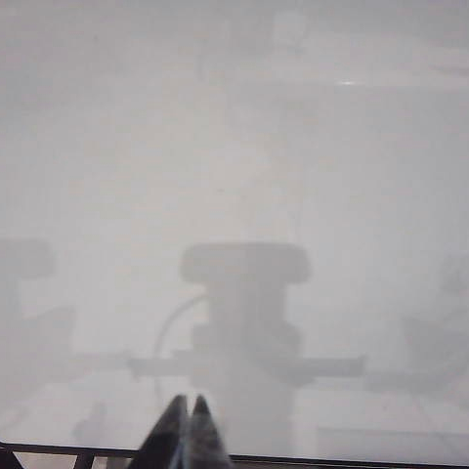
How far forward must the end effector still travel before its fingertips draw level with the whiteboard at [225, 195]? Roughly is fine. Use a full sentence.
Along the gripper's pointing direction, the whiteboard at [225, 195] lies ahead of the fingertips by 6 inches.
